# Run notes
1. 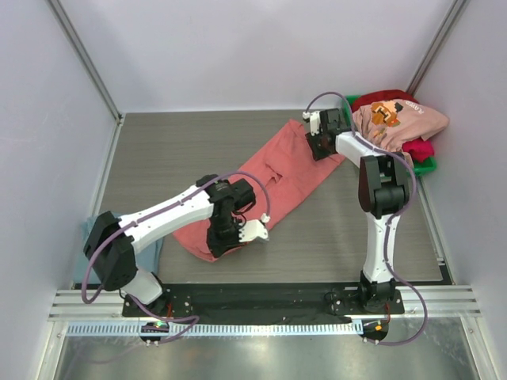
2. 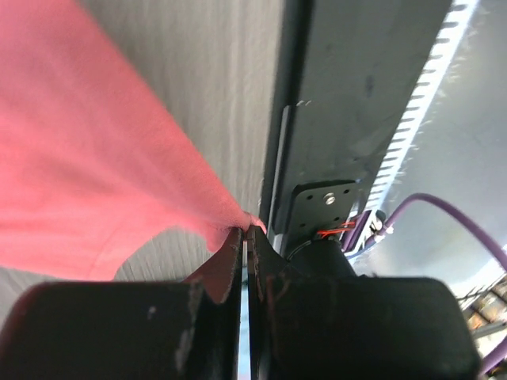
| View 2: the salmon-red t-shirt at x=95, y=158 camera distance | 20 centimetres. |
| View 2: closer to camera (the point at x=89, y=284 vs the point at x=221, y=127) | The point at x=89, y=284. |
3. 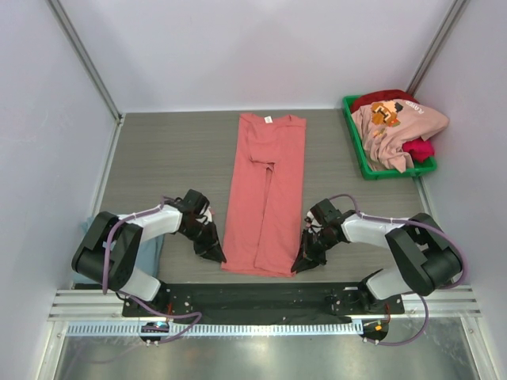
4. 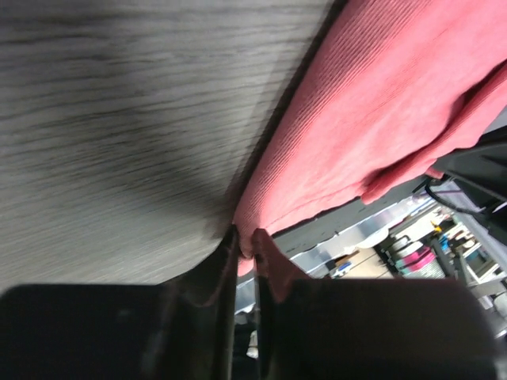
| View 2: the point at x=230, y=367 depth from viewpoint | 7 centimetres. |
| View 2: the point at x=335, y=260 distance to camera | 32 centimetres. |
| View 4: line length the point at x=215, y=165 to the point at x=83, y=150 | 4 centimetres. |
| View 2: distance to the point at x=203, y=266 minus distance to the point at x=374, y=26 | -11 centimetres. |
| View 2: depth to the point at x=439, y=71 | 25 centimetres. |
